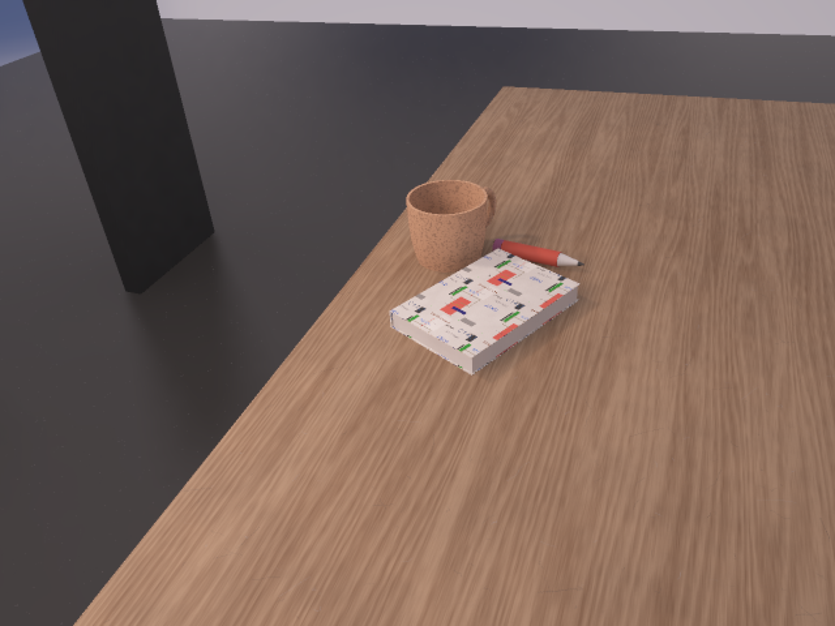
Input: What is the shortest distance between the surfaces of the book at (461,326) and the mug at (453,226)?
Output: 15 millimeters
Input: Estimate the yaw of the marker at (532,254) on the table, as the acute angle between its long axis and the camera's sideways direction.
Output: 29°
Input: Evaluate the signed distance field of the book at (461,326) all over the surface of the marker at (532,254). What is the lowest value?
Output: 15 millimeters
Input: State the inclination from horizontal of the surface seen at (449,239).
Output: 87°
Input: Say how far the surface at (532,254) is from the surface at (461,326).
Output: 178 millimeters
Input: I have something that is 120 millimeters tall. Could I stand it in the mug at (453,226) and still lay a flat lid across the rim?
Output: nope
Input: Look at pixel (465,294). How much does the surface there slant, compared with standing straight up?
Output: 90°
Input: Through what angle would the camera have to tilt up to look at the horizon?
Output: 35°
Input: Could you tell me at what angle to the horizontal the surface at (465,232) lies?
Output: 87°
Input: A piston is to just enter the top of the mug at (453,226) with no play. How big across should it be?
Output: 90 millimeters
